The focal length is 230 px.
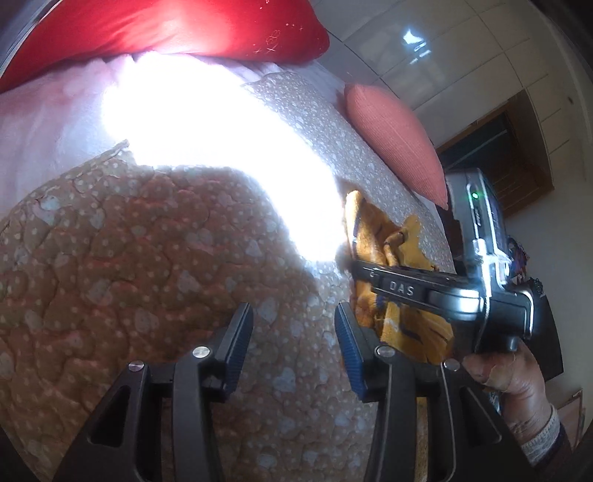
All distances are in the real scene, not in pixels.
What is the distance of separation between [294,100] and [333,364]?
0.389 meters

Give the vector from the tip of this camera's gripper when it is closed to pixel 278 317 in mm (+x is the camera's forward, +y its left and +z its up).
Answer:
(9, 10, -10)

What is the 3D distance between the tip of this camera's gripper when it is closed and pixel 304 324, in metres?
0.030

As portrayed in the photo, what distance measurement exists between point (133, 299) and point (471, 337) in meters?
0.188

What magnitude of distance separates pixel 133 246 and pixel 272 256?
0.306 feet

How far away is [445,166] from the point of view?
2.672 meters

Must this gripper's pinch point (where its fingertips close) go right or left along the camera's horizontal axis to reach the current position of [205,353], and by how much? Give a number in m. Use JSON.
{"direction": "left", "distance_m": 0.032}

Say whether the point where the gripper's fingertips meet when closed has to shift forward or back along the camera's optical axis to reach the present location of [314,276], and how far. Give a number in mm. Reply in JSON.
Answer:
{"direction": "forward", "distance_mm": 51}

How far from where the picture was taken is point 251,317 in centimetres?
11.2

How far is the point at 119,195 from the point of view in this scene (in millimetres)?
98

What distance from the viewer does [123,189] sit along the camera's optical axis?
10.1cm

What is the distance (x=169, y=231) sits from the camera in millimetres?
113

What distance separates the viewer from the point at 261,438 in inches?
3.52

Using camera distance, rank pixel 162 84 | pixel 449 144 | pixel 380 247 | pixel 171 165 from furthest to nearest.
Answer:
pixel 449 144, pixel 380 247, pixel 162 84, pixel 171 165

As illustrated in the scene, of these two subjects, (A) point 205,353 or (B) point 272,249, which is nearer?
(A) point 205,353

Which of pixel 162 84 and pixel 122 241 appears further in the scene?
pixel 162 84

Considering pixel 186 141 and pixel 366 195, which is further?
pixel 366 195

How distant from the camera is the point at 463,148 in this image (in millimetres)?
2358

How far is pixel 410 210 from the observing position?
51.1cm

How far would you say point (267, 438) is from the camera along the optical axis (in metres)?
0.092

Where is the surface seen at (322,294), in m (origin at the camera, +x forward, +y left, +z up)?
(0.178, -0.022, -0.038)

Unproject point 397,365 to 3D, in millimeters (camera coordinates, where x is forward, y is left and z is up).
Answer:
(67, -37, -42)

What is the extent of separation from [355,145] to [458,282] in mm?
377

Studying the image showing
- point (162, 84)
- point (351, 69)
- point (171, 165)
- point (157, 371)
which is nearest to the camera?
point (157, 371)

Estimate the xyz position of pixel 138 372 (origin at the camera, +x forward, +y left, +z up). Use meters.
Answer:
(0.058, 0.056, -0.045)

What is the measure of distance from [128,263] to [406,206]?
0.546 m

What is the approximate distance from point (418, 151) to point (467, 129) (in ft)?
8.805
